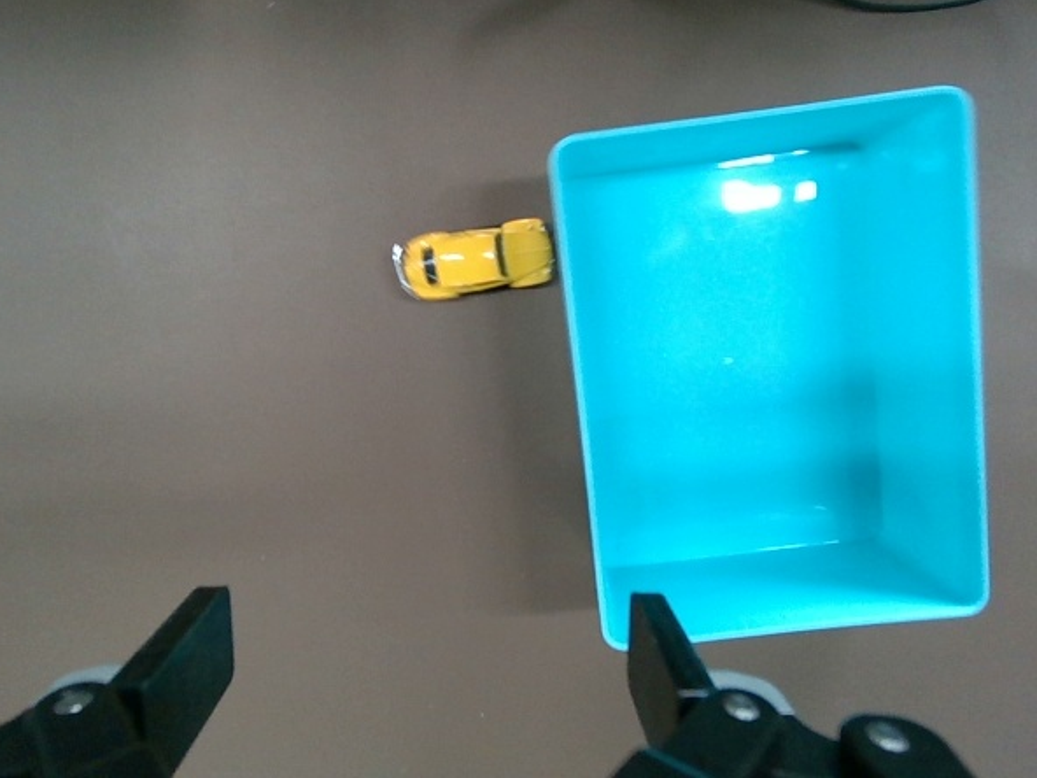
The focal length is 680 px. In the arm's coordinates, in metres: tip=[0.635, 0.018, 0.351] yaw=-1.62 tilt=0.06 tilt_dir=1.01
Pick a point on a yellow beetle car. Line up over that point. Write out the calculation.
Yellow beetle car: at (438, 265)
Where the gripper would land: (485, 397)
Gap right in the picture ≈ -0.032 m
Gap up in the picture ≈ 0.100 m
Picture right, in the arm's axes = (cos(yaw), sin(yaw)) = (cos(-1.62), sin(-1.62)) = (-0.049, -0.999)
Picture up, in the arm's axes = (-sin(yaw), cos(yaw)) = (0.999, -0.049)
Move = gap right · picture right + gap up · picture up = -0.032 · (-0.049, -0.999) + 0.100 · (0.999, -0.049) = (0.101, 0.027) m
New position = tip + move = (0.635, 0.018) + (0.101, 0.027) = (0.736, 0.045) m
Length of the move = √(0.101² + 0.027²) = 0.105 m
Lined up before the move (within 0.02 m)? 0.105 ≥ 0.02, so no
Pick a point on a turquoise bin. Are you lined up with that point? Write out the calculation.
Turquoise bin: at (769, 265)
Where the gripper would land: (485, 397)
Gap right in the picture ≈ 0.211 m
Gap up in the picture ≈ 0.096 m
Picture right, in the arm's axes = (cos(yaw), sin(yaw)) = (cos(-1.62), sin(-1.62)) = (-0.049, -0.999)
Picture up, in the arm's axes = (-sin(yaw), cos(yaw)) = (0.999, -0.049)
Move = gap right · picture right + gap up · picture up = 0.211 · (-0.049, -0.999) + 0.096 · (0.999, -0.049) = (0.086, -0.215) m
New position = tip + move = (0.635, 0.018) + (0.086, -0.215) = (0.721, -0.197) m
Length of the move = √(0.086² + (-0.215)²) = 0.232 m
Lined up (within 0.02 m)? 0.232 ≥ 0.02, so no
